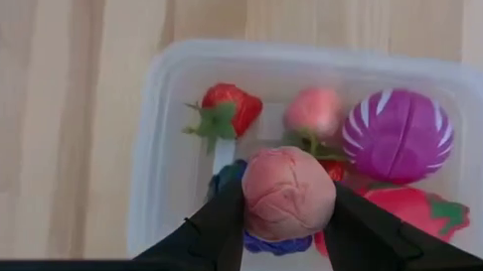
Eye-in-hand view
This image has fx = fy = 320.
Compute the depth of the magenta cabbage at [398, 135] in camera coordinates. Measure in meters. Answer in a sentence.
The magenta cabbage at [398, 135] lies at roughly 0.159m from the camera.
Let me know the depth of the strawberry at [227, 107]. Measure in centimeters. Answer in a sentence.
Measured from the camera, the strawberry at [227, 107] is 17.2cm away.
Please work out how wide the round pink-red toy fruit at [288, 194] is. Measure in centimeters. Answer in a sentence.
Measured across, the round pink-red toy fruit at [288, 194] comes to 2.6cm.
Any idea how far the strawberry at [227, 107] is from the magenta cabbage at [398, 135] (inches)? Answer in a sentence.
As the crow flies, the strawberry at [227, 107] to the magenta cabbage at [398, 135] is 3.5in.
